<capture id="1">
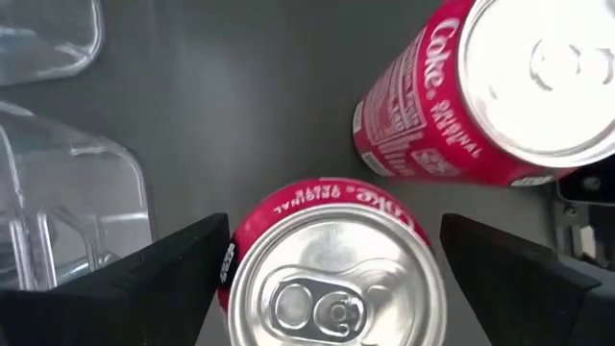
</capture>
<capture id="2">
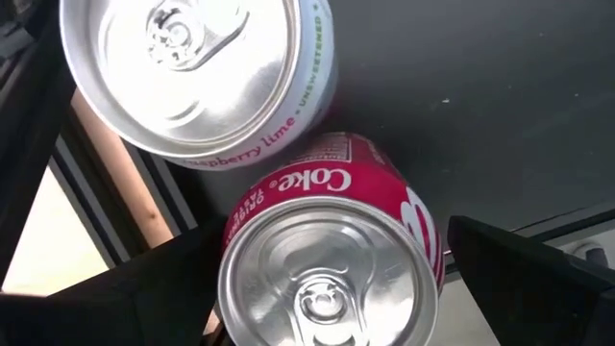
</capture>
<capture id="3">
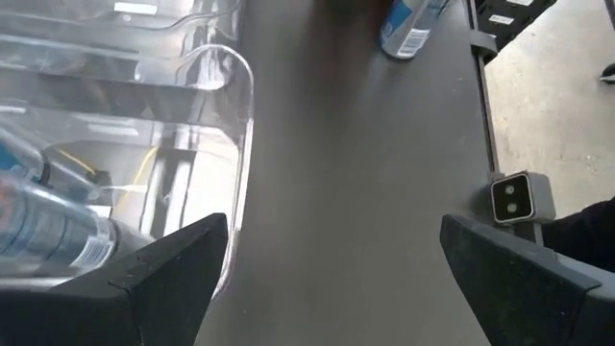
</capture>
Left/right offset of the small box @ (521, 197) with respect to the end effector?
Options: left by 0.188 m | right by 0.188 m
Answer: right by 0.188 m
